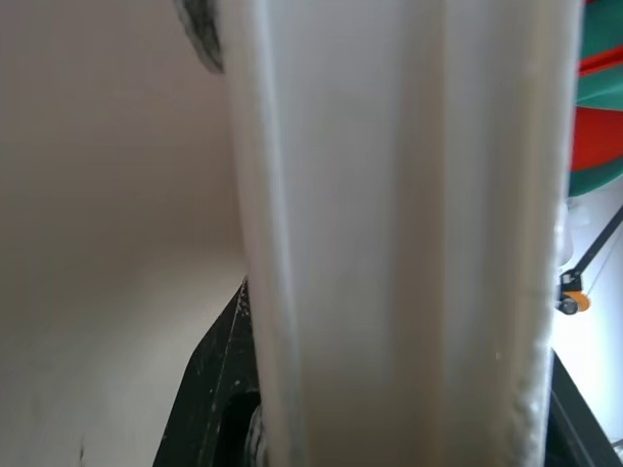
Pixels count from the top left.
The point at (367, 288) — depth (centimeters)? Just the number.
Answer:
5.5
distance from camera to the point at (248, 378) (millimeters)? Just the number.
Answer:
61
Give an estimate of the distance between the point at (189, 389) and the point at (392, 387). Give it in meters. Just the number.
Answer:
0.031
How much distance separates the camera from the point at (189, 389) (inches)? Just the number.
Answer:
2.5
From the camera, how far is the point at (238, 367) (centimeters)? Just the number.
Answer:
6.3
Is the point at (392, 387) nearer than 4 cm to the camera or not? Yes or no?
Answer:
no
